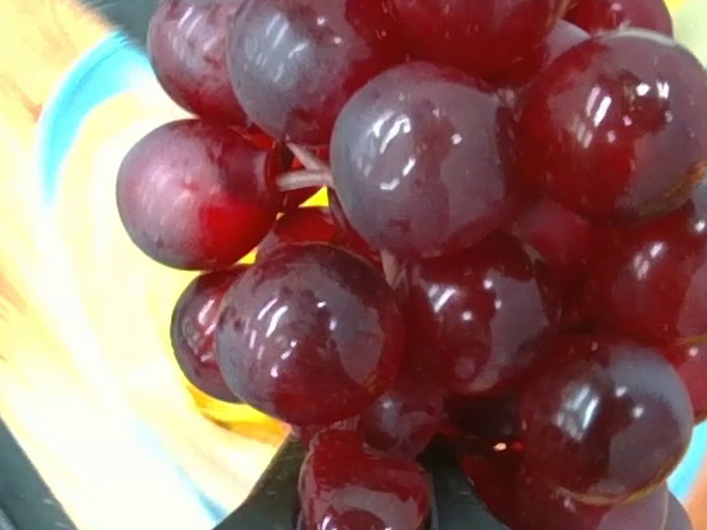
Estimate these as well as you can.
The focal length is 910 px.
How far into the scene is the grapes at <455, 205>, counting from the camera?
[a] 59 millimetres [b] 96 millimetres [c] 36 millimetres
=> [b]
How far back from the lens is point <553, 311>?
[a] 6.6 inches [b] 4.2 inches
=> [b]
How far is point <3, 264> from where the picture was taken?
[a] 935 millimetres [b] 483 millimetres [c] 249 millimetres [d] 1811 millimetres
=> [b]
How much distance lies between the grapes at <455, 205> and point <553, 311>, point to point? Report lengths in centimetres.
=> 2.0 centimetres
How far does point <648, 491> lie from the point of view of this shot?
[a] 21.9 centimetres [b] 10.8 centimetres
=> [b]
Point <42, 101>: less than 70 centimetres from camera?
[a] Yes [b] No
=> [a]
